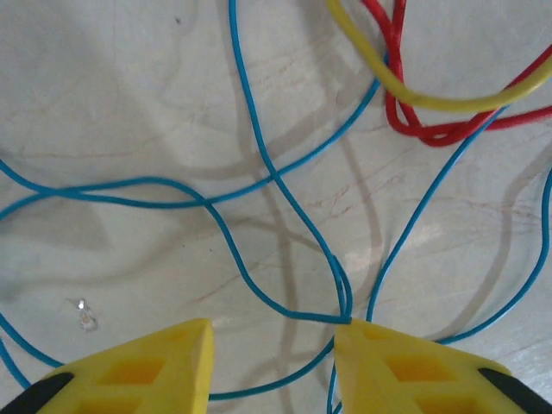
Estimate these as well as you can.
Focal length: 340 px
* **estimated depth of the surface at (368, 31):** 96 millimetres
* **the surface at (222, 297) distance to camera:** 108 millimetres
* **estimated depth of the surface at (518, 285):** 117 millimetres
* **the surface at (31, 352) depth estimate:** 106 millimetres
